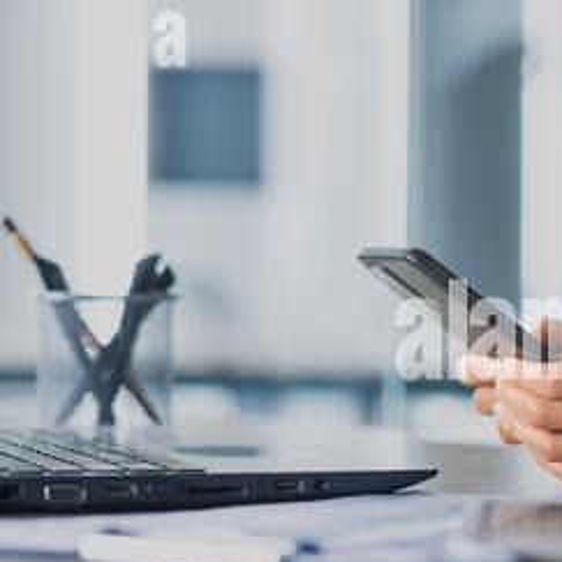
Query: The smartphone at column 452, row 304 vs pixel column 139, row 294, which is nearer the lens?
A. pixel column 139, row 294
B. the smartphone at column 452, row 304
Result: B. the smartphone at column 452, row 304
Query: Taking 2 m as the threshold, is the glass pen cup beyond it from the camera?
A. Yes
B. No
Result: B. No
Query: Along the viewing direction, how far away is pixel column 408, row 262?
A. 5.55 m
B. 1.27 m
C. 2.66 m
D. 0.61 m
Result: B. 1.27 m
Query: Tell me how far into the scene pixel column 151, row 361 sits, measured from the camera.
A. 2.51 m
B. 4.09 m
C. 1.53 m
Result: C. 1.53 m
